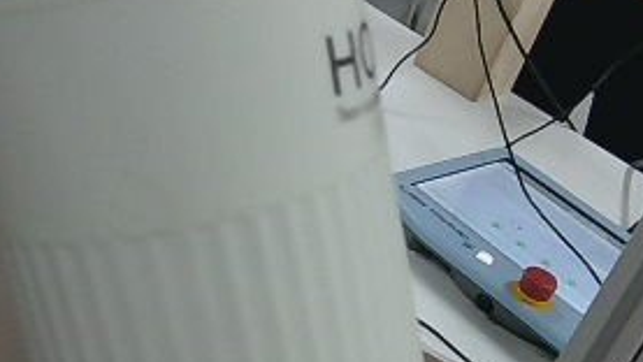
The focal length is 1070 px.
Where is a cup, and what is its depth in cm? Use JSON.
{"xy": [170, 119], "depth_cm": 18.4}
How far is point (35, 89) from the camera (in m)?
0.183
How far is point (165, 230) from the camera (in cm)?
18.9
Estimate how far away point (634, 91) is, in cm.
157.2
